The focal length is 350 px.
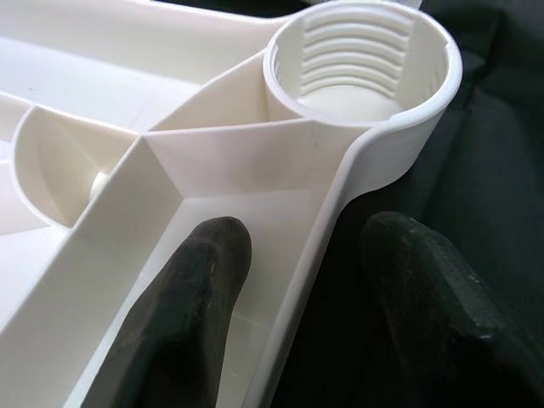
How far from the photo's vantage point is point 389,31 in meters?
0.123

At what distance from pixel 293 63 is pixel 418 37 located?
0.044 metres

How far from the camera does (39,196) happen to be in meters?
0.114

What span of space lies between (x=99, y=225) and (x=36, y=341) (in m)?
0.033

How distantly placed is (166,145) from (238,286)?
0.055 m

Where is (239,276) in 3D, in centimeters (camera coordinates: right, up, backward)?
(-0.8, -1.7, -8.0)

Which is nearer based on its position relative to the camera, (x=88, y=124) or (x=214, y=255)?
(x=214, y=255)

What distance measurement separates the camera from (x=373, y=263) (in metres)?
0.086

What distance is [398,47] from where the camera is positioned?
0.125 meters

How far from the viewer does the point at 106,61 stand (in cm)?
17.9

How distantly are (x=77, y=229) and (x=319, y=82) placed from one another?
102mm

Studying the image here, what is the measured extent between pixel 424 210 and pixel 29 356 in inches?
4.77

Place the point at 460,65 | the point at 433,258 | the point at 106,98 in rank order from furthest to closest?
the point at 106,98, the point at 460,65, the point at 433,258

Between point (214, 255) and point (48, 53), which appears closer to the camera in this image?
point (214, 255)

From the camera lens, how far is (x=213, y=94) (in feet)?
0.408

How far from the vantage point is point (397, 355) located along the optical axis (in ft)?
0.271

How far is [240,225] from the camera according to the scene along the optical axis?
0.289ft

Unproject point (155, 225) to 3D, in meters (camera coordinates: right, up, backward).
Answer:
(-0.041, -0.008, -0.120)

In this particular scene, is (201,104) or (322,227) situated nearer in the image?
(322,227)

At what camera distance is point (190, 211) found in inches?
5.00

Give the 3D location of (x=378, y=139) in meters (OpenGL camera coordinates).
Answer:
(0.027, 0.016, -0.090)

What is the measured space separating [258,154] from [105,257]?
0.183ft

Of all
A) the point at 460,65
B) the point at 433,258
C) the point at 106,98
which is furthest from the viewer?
the point at 106,98
